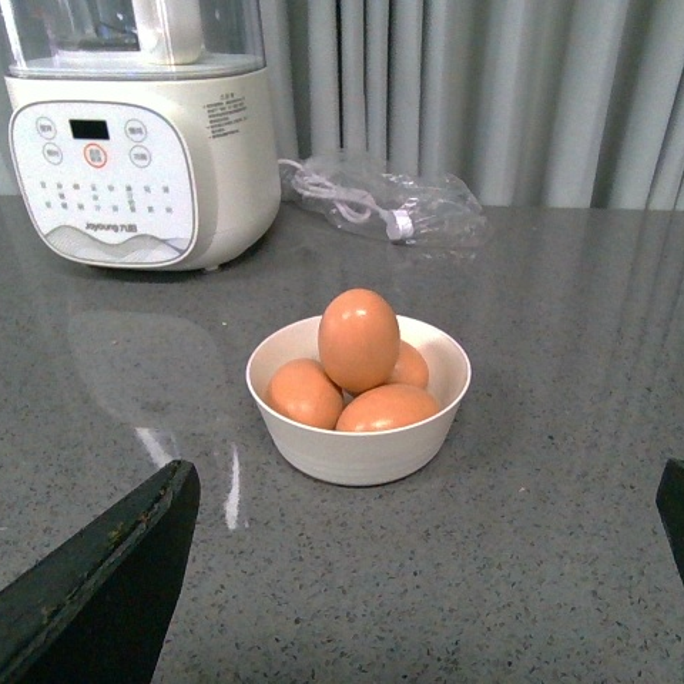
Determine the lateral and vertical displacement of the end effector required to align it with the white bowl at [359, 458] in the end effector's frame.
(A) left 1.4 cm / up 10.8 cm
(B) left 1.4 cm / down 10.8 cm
(B) left 1.4 cm / down 10.8 cm

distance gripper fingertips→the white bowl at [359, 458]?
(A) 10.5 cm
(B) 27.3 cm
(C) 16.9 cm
(C) 16.9 cm

